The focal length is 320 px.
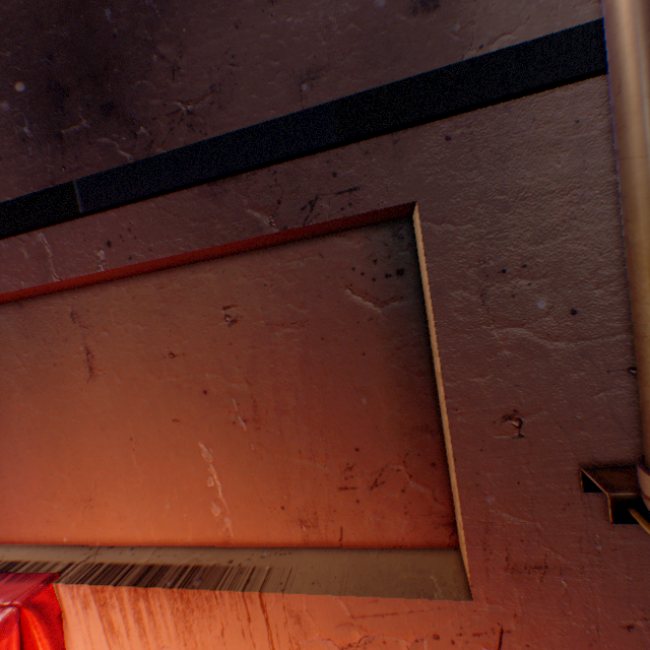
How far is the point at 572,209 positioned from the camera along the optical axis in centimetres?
112

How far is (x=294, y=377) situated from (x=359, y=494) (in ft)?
2.30

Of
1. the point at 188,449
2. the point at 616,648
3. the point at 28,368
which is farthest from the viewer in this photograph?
the point at 28,368

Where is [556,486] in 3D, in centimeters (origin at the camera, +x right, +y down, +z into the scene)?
(88, 61, 123)

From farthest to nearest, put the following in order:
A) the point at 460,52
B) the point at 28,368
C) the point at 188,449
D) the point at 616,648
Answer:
the point at 28,368 → the point at 188,449 → the point at 616,648 → the point at 460,52

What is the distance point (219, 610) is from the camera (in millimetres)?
1627

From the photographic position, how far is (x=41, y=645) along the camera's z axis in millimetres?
1727

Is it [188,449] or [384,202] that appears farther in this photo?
[188,449]

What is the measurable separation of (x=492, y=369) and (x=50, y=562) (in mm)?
2796

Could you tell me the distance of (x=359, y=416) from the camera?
166cm

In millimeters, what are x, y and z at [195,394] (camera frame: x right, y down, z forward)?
(-734, 394, 1843)

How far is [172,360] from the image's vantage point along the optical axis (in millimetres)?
1849

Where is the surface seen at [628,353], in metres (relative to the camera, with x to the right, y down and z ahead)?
(1.06, 0.10, 1.13)

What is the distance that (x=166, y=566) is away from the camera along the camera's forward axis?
1.82 meters

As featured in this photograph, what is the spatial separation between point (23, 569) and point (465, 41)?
3525 mm

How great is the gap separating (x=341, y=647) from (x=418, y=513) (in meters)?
0.68

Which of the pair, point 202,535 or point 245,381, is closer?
point 245,381

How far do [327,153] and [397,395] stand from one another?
112 centimetres

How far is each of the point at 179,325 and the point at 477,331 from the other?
4.95 feet

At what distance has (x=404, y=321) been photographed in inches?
61.2

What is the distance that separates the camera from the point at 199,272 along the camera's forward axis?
5.75ft

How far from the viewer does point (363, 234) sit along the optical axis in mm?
1550

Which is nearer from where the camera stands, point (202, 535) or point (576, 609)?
point (576, 609)
